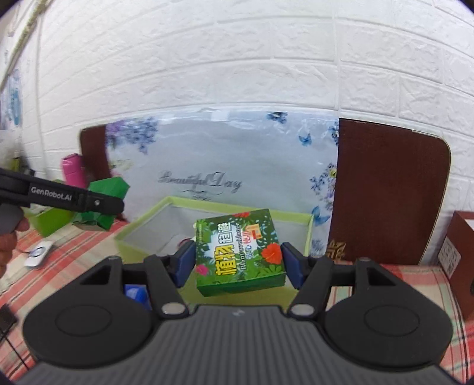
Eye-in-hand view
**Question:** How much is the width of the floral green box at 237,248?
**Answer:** roughly 5.3 centimeters

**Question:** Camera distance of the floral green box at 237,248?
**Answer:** roughly 13.7 centimeters

